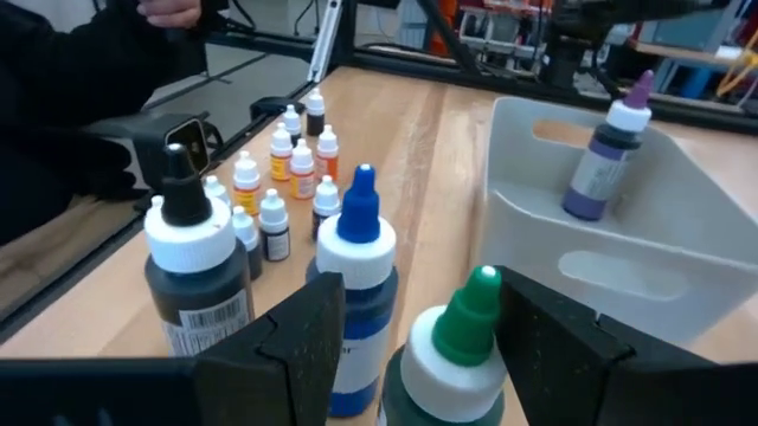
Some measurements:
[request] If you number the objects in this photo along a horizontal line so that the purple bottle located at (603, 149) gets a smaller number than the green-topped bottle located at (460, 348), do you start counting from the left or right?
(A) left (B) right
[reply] B
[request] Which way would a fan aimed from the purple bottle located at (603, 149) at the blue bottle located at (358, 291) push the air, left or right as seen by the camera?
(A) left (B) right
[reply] A
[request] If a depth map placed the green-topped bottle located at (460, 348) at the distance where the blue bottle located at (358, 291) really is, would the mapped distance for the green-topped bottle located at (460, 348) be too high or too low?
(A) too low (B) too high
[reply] B
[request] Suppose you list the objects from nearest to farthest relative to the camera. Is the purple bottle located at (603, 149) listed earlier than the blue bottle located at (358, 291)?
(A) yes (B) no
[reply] B
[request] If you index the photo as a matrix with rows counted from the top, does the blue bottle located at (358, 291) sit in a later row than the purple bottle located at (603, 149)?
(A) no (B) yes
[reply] B
